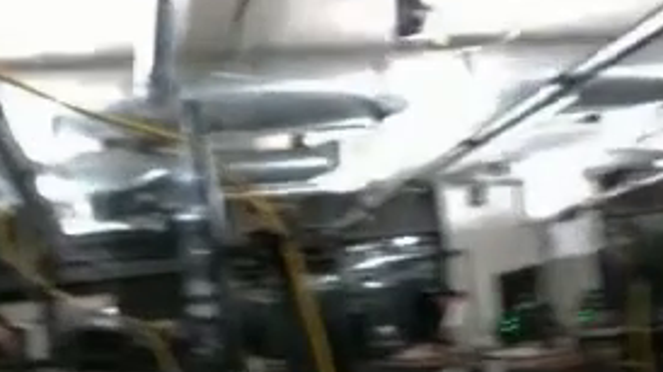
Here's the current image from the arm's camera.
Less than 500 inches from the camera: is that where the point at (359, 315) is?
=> Yes
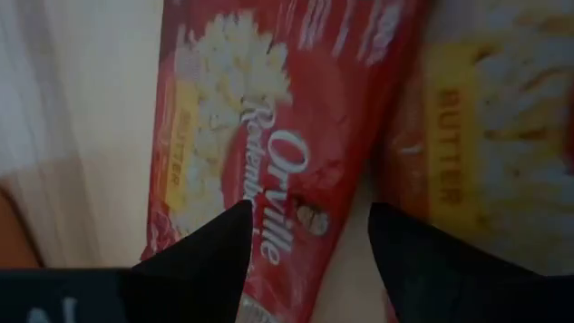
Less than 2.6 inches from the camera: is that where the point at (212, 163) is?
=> No
